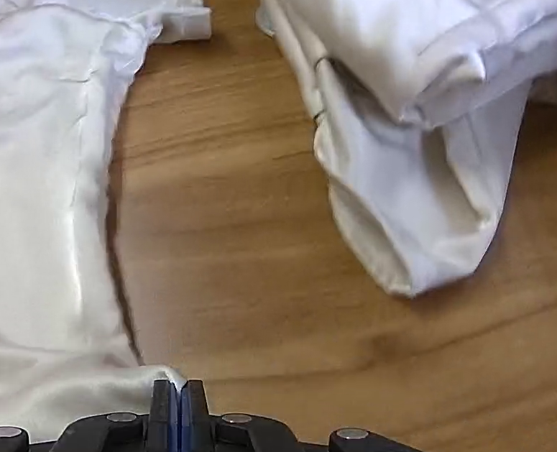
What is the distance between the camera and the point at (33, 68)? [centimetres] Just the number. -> 35.5
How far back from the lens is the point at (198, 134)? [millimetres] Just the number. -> 328
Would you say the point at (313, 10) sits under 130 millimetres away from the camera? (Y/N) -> N.
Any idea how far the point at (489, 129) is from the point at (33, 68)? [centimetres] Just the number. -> 31.6
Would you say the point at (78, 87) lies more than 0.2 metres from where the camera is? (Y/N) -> Y.
